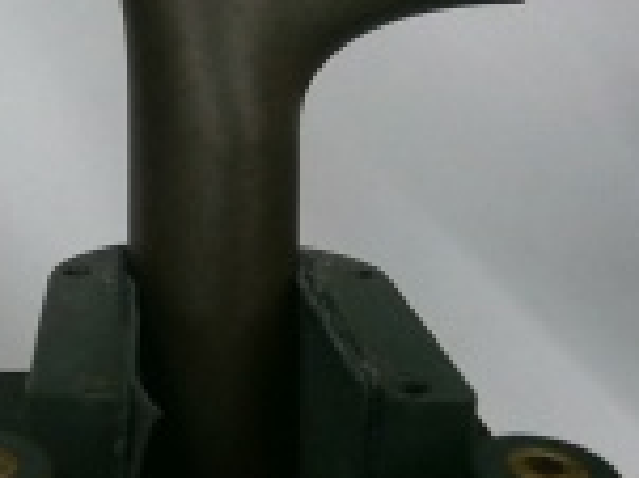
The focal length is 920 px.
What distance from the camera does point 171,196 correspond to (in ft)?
0.28

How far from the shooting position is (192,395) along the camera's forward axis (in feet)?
0.28

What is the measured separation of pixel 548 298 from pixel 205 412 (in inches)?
5.58

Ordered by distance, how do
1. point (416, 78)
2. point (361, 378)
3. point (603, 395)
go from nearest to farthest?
point (361, 378) → point (603, 395) → point (416, 78)

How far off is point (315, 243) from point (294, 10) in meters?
0.12

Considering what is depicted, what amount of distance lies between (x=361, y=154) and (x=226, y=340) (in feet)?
0.47

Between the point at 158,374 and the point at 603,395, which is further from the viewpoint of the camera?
the point at 603,395

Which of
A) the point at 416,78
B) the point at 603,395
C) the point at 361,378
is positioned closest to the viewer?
the point at 361,378

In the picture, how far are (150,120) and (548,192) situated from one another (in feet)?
0.53

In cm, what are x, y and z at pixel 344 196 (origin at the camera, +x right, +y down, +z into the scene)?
(0.5, -0.9, 21.3)

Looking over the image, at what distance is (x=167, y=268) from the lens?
84mm

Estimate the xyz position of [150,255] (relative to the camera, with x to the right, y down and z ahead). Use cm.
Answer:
(-1.6, 0.2, 8.6)

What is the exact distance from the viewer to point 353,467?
7.3 cm

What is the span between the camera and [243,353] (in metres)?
0.08

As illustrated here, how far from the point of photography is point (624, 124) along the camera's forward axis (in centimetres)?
25.5

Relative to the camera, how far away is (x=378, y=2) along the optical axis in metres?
0.09

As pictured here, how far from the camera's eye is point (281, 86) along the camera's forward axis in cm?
8.7

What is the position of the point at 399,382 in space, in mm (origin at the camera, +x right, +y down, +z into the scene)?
(6, 11, 71)

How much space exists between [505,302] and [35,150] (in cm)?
10.7

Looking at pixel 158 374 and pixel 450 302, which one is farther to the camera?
pixel 450 302

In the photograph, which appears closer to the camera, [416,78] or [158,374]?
[158,374]

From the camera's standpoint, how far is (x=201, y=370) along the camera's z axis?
84mm

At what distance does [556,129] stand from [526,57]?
2.6 cm
